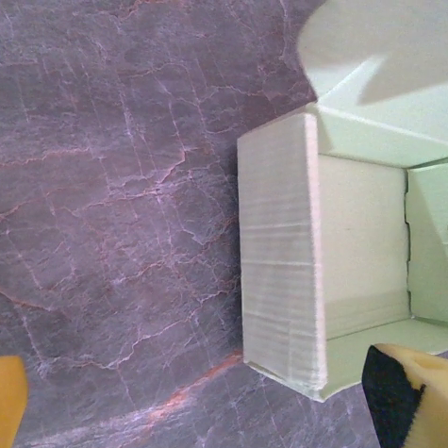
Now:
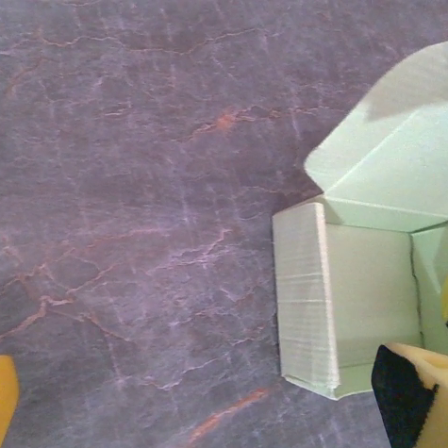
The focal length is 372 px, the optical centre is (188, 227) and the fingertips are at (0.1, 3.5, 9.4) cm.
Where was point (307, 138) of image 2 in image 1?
[298, 19]
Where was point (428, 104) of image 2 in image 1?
out of view
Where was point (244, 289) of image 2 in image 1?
[215, 227]
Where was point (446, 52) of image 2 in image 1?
out of view
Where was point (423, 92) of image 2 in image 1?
out of view
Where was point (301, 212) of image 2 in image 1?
[291, 128]
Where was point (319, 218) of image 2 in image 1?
[309, 138]
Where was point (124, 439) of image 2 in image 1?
[55, 440]
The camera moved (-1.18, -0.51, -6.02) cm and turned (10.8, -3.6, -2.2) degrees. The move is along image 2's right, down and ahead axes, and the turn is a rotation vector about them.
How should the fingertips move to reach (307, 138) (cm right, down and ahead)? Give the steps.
In image 1: (298, 19)
Lens distortion: small
Without the rotation = (298, 19) rotated by (-10.8, 3.6, 2.2) degrees = (320, 104)
Parallax in y = 104 - 138 = -34 px
Pixels from centre = 104 - 227 = -123 px
Depth = (focal length * move down - pixels from centre * move ahead) / parallax = (372 * (-0.51) - (-123) * (-6.02)) / (-34) = (-189.72 - 740.46) / (-34) = -930.18 / (-34) = 27.4 cm
Right of the camera = (x - centre x) * depth / focal length = (307 - 188) * 27.4 / 372 = 8.8 cm
Down from the camera = (y - centre y) * depth / focal length = (138 - 227) * 27.4 / 372 = -6.6 cm
Offset = (right, down, depth) - fingertips = (8.8, -6.6, 27.4) - (0.1, 3.5, 9.4) = (8.7, -10.1, 18.0) cm
If I closed now, would that point be between the fingertips? no
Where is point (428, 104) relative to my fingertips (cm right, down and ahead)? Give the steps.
In image 1: out of view, so can't triangulate
Depth by eye: about 15.8 cm
Right of the camera = (x - centre x) * depth / focal length = (428 - 188) * 15.8 / 372 = 10.2 cm
Down from the camera = (y - centre y) * depth / focal length = (104 - 227) * 15.8 / 372 = -5.2 cm
Offset = (right, down, depth) - fingertips = (10.2, -5.2, 15.8) - (0.1, 3.5, 9.4) = (10.1, -8.7, 6.4) cm
If I closed now, would that point be between the fingertips? no
